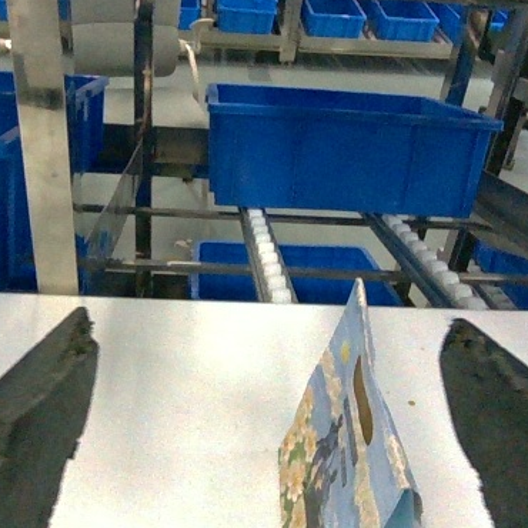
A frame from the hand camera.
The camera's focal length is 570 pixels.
Operator: how far the flowered bag @ (348, 450) from gripper fingers
[millimetres] Number only.
Robot: 212
